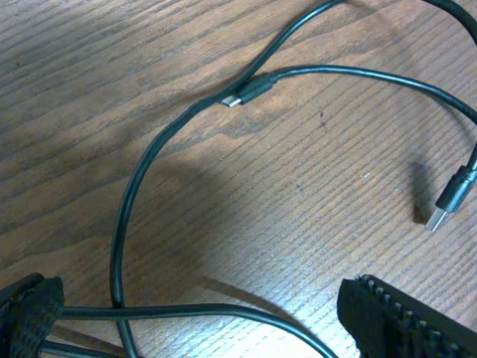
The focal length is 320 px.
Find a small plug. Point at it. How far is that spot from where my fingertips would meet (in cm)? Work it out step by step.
Where the fingertips would meet: pixel (199, 293), depth ~ 9.5 cm
Small plug: pixel (455, 192), depth ~ 15.7 cm
Forward = object depth - fingertip depth = 15.7 - 9.5 = 6.2 cm
Right of the fingertips ~ 12.6 cm
Down from the fingertips ~ -2.7 cm
Straight-line distance = sqrt(forward**2 + right**2 + down**2) = sqrt(6.2**2 + 12.6**2 + (-2.7)**2) = 14.3 cm
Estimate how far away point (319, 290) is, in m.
0.16
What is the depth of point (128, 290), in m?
0.15
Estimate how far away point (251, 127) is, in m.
0.17
